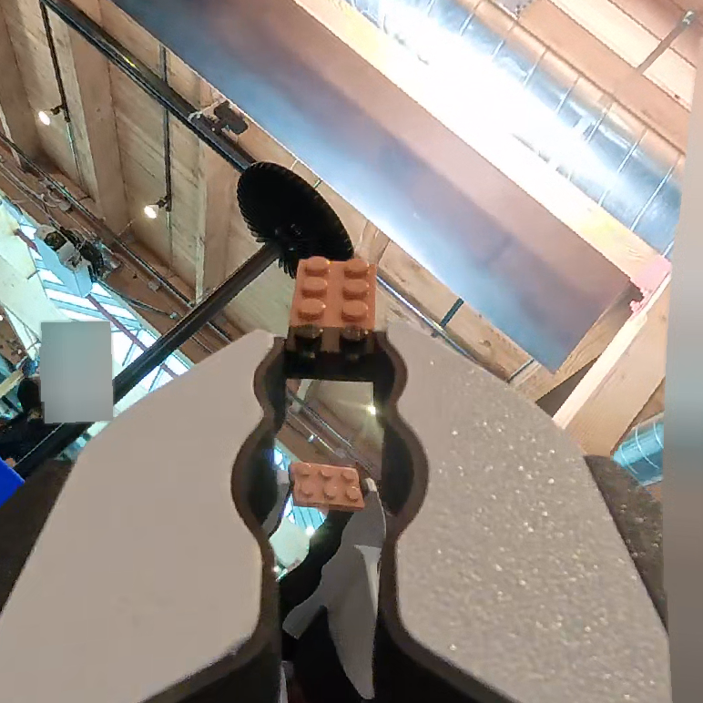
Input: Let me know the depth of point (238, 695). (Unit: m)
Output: 0.069
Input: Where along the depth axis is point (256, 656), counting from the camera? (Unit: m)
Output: 0.069
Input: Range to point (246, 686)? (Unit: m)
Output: 0.070
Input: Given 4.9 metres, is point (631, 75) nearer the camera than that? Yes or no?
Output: yes
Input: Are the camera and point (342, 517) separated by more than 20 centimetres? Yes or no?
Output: yes
